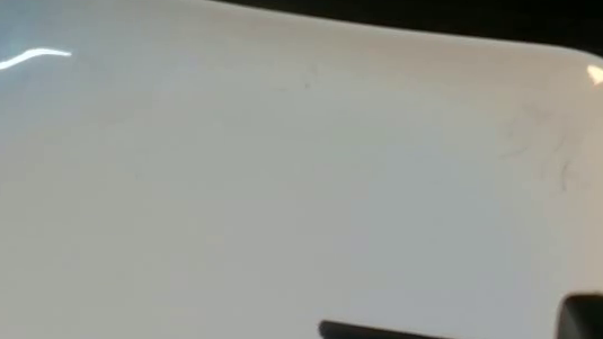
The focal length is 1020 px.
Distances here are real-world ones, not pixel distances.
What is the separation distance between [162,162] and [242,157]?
0.03 meters

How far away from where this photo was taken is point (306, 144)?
34.3cm

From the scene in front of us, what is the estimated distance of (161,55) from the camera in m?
0.38

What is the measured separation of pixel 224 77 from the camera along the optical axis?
1.209ft

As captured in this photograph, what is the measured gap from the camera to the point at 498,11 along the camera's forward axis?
0.40 metres

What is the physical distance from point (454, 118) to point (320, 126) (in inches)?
1.81

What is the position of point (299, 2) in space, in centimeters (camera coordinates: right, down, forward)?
(-0.1, -6.7, 40.4)

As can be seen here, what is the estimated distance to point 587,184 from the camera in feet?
1.05

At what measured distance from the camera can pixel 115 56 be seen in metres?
0.38

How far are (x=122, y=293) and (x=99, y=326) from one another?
0.041ft

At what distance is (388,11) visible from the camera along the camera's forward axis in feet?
1.31

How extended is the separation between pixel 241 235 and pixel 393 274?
48 mm

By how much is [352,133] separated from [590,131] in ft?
0.26

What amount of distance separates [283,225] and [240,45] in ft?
0.28

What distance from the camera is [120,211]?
326 millimetres

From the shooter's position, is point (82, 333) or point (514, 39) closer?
point (82, 333)

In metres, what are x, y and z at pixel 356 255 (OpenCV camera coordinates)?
(0.017, 0.026, 0.308)

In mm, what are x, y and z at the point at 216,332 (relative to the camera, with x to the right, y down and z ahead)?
(-24, 46, 291)

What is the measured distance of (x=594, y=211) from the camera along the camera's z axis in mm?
313
